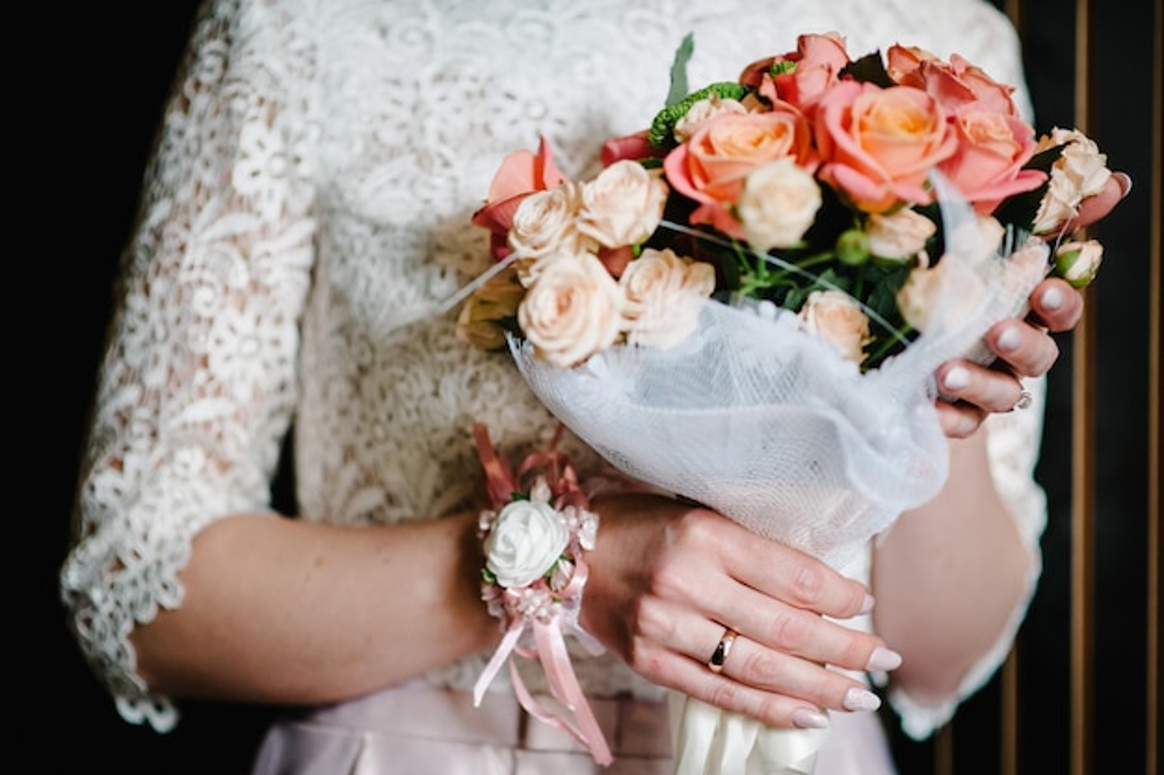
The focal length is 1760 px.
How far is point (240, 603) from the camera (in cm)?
88.3
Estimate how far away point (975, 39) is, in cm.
99.1
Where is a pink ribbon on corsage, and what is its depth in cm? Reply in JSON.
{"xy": [543, 591], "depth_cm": 80.6}
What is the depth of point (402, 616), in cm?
87.6
